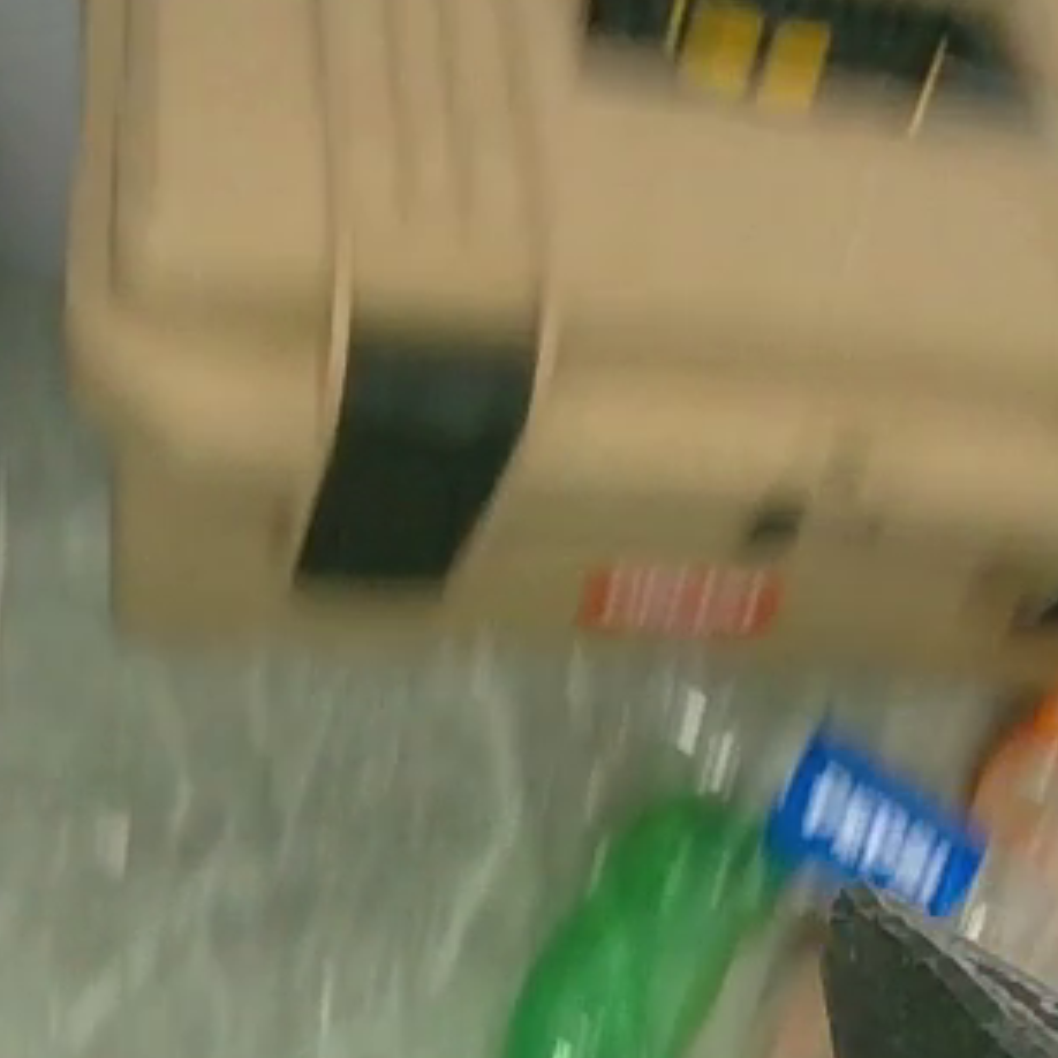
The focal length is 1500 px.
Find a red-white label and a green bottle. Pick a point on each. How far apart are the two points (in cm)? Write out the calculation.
Red-white label: pixel (713, 603), depth ≈ 54.9 cm
Green bottle: pixel (641, 949), depth ≈ 49.3 cm
Difference in the image plane ≈ 12.4 cm
Depth difference = 54.9 - 49.3 = 5.6 cm
Distance = sqrt(difference in the image plane^2 + depth difference^2) = sqrt(12.4^2 + 5.6^2) = 13.6 cm
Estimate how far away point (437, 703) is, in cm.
57.4
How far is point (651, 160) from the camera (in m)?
0.419
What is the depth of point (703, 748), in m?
0.594
